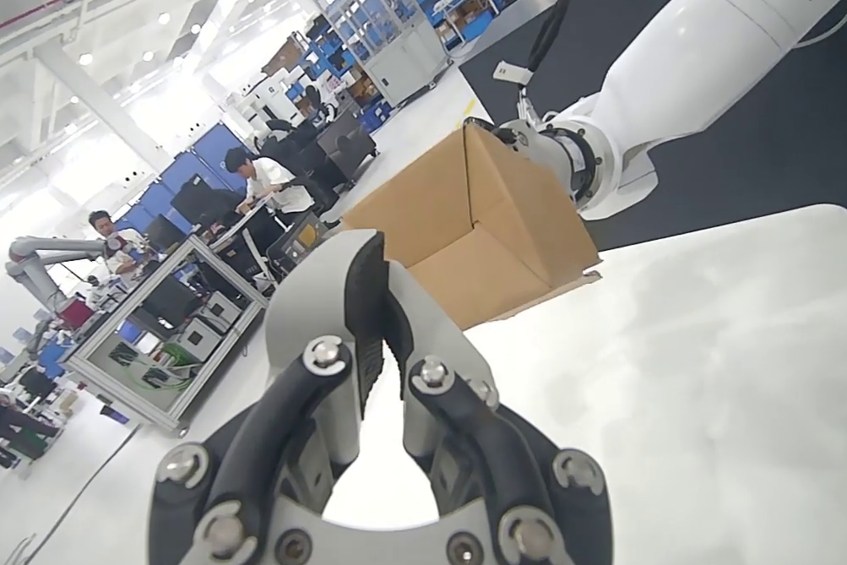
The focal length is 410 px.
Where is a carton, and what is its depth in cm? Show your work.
Location: (481, 232)
Edges: (417, 158), (527, 307)
Size in pixels = sqrt((527 - 417)**2 + (307 - 158)**2) = 185 px
Real size ~ 7.9 cm
Depth = focal length * real size / size in pixels = 410 * 7.9 / 185 = 17.5 cm
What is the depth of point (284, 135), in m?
4.295
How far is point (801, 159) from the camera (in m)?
0.676
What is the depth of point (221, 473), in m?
0.065
